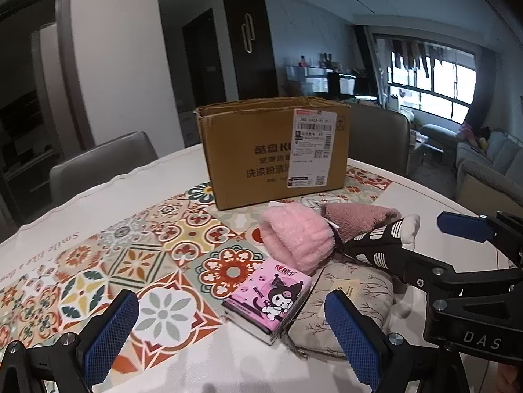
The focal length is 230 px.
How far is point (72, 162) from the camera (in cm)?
55.9
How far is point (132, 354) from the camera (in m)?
0.176
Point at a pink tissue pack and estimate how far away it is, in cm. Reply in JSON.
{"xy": [269, 299], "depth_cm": 18.2}
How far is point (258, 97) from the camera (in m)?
2.516
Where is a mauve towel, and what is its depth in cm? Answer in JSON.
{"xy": [363, 218], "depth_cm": 20.1}
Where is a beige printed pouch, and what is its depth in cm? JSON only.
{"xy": [359, 297], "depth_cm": 16.4}
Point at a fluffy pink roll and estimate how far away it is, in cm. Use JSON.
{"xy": [295, 236], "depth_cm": 20.9}
